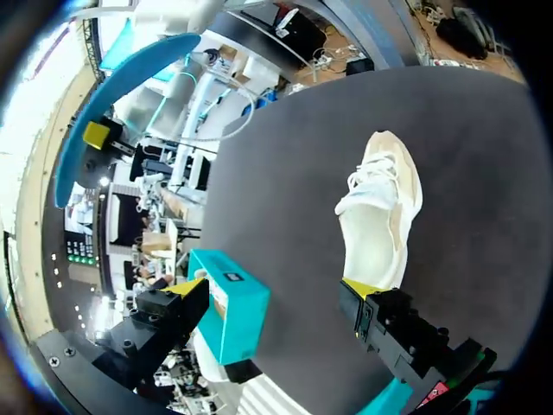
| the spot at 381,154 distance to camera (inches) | 9 |
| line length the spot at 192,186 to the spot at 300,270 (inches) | 121 |
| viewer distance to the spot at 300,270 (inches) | 17 |
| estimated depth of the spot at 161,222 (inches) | 139 |
